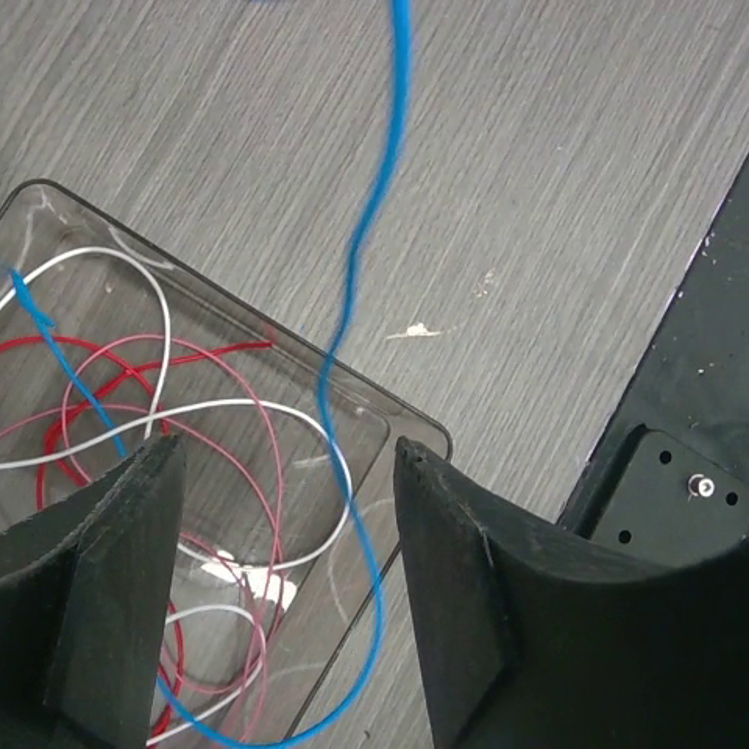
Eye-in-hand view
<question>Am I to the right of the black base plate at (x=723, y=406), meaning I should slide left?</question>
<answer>No.</answer>
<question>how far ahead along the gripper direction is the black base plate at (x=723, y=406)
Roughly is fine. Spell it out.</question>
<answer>Nine centimetres.</answer>
